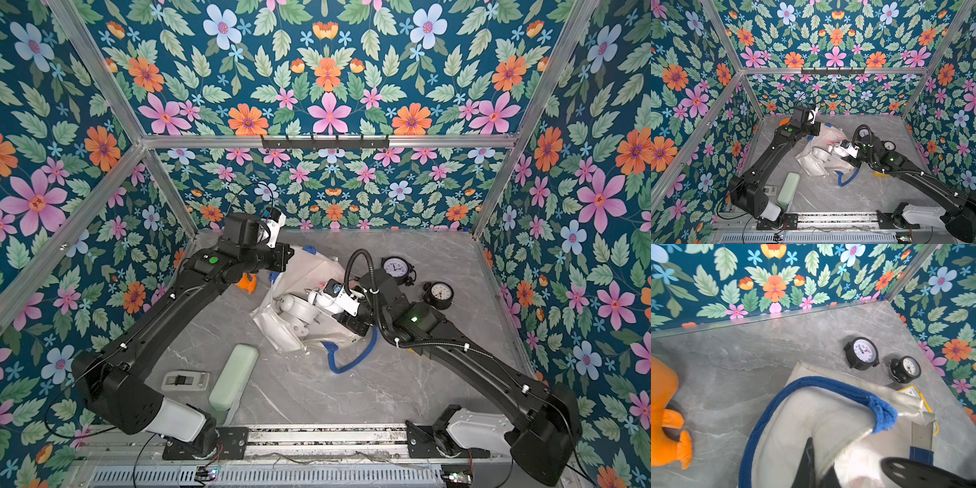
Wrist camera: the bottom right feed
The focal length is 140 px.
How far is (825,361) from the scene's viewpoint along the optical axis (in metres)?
0.45

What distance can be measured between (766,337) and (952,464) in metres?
0.69

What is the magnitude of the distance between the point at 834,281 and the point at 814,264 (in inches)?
4.11

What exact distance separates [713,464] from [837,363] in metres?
0.39

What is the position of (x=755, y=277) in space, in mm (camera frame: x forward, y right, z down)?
(378, -158, -224)

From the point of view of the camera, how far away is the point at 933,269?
523 millimetres

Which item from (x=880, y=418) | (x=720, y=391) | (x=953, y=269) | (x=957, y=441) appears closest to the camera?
(x=880, y=418)

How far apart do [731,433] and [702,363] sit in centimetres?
18.8

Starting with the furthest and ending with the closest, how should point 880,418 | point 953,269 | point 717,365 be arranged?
point 953,269 > point 717,365 > point 880,418

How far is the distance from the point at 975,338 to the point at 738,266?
792mm

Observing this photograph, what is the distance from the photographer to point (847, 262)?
17.69 inches

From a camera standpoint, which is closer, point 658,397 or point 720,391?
point 658,397

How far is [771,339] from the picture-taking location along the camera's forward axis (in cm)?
43.6

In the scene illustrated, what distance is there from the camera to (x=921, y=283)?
1.867 ft

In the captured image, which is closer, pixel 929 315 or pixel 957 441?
pixel 957 441

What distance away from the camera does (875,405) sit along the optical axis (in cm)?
9.5

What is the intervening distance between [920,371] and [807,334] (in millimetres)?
419

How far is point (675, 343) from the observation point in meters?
0.37

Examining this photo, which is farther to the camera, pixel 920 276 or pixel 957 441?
pixel 920 276

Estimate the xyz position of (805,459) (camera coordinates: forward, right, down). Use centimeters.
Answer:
(7.1, -0.4, 4.6)

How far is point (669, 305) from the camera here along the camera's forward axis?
35.1 centimetres

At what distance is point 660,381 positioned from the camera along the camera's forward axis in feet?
0.89

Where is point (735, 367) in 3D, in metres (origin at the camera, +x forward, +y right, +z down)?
(0.376, -0.212, 0.005)
